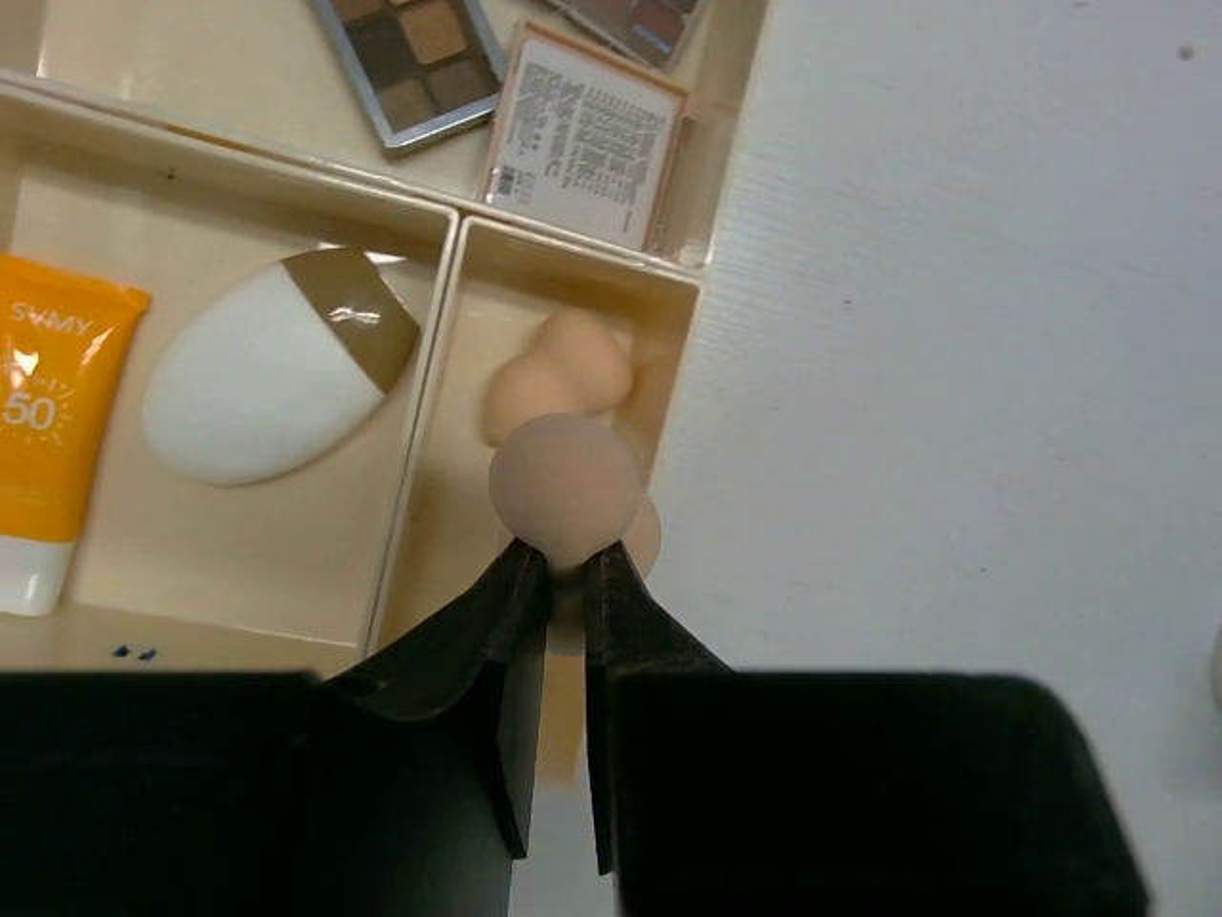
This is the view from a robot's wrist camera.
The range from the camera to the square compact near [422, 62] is 256 millimeters.
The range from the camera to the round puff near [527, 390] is 261 millimeters.
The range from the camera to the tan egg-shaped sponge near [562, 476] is 123 millimeters.
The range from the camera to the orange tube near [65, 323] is 245 millimeters.
